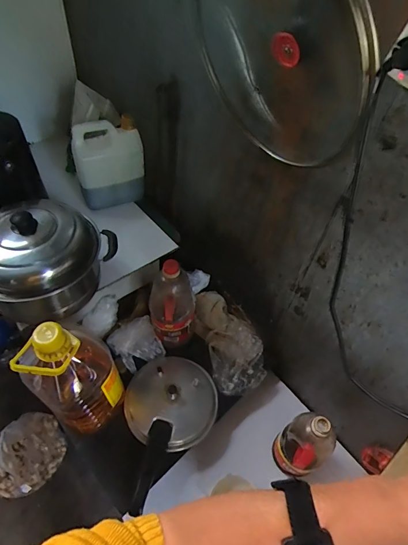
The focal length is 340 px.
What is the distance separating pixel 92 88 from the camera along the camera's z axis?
97.5 cm

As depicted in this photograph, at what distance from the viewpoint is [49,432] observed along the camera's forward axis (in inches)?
48.62

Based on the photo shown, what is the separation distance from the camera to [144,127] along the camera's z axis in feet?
2.83

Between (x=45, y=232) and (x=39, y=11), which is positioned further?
(x=39, y=11)

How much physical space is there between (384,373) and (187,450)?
0.46 metres

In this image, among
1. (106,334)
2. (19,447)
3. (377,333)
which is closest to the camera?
(377,333)

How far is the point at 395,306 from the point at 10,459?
3.965 feet

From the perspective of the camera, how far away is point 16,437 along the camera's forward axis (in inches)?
44.03

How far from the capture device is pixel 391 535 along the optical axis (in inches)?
9.39

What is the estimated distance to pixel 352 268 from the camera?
0.58 meters

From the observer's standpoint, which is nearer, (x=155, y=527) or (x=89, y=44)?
(x=155, y=527)

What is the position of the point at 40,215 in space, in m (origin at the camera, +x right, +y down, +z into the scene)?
(-0.309, -0.108, 0.645)

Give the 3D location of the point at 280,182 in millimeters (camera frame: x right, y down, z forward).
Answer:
(140, -165, 624)

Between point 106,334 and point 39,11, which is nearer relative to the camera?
point 106,334

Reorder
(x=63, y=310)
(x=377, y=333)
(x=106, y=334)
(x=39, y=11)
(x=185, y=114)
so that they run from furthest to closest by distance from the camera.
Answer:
(x=39, y=11) → (x=106, y=334) → (x=185, y=114) → (x=63, y=310) → (x=377, y=333)

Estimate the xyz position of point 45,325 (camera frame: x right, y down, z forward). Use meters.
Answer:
(-0.275, 0.093, 0.593)

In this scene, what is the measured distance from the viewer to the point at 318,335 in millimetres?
744

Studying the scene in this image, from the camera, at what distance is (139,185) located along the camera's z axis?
37.65 inches

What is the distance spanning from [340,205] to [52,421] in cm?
130.4

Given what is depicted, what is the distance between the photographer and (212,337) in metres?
0.96

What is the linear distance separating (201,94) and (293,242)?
1.138 feet

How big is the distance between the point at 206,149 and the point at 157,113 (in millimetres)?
165

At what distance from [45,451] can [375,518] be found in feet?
4.14
